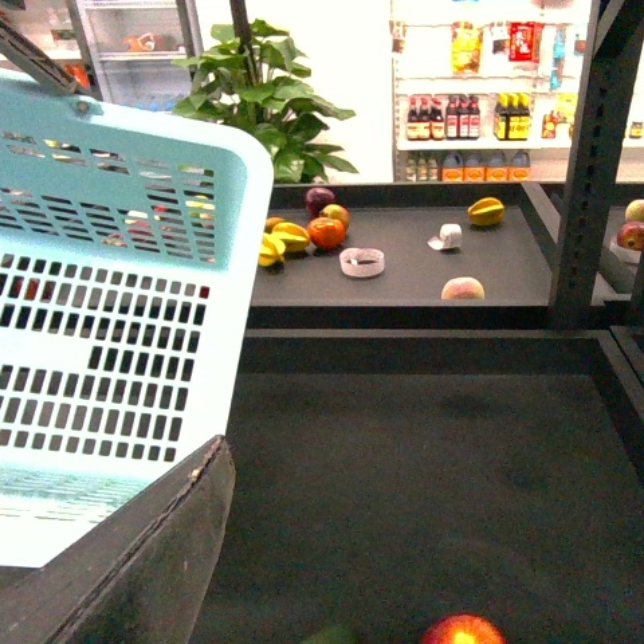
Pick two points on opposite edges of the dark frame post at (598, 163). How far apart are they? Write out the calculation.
Real span ≈ 7.0 cm
Endpoints: (569, 158), (618, 167)
Span in the image = √((618 − 569)² + (167 − 158)²) = 50 px
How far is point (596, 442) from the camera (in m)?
0.751
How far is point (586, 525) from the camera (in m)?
0.633
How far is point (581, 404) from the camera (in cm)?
81.9
